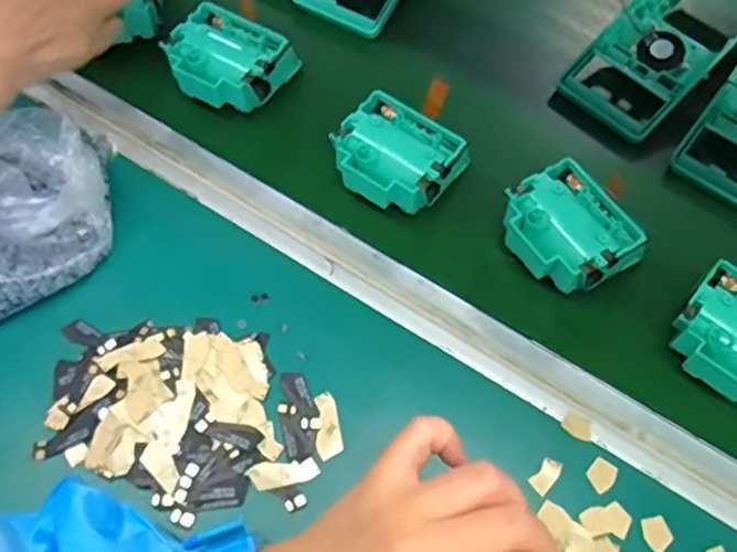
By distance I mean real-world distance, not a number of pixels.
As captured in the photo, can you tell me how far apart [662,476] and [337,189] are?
27.1 centimetres

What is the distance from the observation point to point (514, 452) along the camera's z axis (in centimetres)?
39.1

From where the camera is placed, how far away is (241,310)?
0.422 metres

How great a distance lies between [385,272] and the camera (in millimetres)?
450

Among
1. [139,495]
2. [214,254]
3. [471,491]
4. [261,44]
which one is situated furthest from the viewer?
[261,44]

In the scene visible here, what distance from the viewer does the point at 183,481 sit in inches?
14.58

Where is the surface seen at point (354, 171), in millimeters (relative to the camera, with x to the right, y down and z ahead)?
(-9, -67, 451)

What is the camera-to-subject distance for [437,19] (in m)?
0.569

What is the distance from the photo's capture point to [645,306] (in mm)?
452

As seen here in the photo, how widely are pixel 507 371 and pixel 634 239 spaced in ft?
0.374

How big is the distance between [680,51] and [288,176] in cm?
31.1

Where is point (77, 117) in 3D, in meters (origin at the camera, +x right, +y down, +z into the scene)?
(-0.206, -0.113, 0.495)

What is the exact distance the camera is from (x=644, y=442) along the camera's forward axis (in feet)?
1.299

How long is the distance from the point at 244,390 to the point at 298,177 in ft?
0.557

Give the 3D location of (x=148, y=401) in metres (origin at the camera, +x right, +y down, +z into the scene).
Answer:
(-0.122, 0.069, 0.385)

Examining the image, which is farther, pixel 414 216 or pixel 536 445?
pixel 414 216

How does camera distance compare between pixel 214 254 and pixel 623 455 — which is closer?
pixel 623 455

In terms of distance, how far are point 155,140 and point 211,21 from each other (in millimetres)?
105

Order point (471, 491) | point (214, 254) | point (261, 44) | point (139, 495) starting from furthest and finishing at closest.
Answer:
point (261, 44) > point (214, 254) > point (139, 495) > point (471, 491)

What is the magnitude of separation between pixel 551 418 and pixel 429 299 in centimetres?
10.4

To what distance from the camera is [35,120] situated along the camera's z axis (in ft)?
1.512

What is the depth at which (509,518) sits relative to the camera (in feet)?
0.923

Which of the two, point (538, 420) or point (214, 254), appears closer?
point (538, 420)
